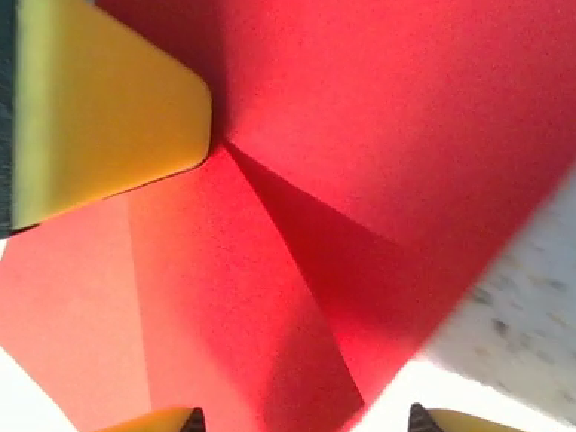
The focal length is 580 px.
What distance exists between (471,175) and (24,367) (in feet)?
0.442

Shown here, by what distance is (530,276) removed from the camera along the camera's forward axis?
96mm

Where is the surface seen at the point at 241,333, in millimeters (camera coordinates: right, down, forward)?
(-10, 25, 124)

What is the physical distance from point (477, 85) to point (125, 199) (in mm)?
81

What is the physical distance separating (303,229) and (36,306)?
8.6 centimetres

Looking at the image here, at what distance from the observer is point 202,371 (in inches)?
5.18

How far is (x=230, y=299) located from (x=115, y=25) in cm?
6.0

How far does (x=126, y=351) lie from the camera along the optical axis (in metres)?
0.143

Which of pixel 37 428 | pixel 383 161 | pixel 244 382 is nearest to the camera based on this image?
pixel 383 161

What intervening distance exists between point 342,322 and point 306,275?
1.2 cm

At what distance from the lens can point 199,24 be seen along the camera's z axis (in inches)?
4.48

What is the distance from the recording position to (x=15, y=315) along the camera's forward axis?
0.529 ft

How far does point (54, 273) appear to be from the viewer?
0.150 meters

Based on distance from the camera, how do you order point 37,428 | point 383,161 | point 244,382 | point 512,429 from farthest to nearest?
1. point 37,428
2. point 244,382
3. point 383,161
4. point 512,429

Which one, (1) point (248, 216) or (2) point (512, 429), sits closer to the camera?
(2) point (512, 429)

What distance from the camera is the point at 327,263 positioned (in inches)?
4.39

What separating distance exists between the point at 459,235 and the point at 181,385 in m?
0.075

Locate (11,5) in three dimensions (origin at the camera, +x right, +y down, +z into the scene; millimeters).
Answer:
(-36, -27, 76)

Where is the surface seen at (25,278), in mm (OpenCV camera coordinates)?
(-70, 17, 156)

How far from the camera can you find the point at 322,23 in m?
0.102

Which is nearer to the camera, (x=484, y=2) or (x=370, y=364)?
(x=484, y=2)

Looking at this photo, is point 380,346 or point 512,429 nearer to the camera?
point 512,429

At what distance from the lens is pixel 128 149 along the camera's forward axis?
9.2 centimetres
